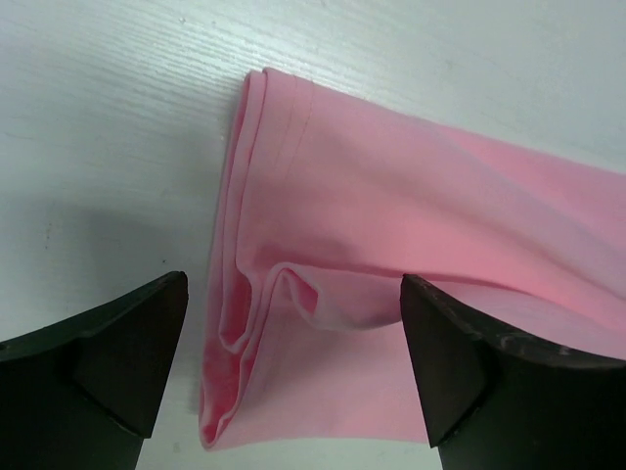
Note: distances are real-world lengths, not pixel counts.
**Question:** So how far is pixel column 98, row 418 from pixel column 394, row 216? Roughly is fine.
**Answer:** 14cm

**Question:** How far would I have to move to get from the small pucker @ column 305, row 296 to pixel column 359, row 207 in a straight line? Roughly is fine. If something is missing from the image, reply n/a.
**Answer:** 5cm

